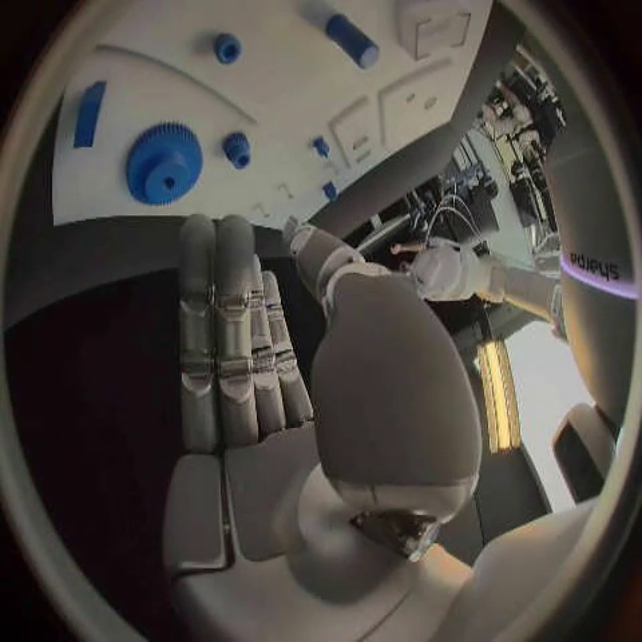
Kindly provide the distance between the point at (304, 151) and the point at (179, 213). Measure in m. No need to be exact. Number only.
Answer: 0.15
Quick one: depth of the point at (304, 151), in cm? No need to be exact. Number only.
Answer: 18
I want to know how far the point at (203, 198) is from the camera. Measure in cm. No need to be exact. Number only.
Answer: 15
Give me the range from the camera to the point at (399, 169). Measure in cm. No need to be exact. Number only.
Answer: 34
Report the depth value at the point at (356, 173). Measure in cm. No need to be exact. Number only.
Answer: 28
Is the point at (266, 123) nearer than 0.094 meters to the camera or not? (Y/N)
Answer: N
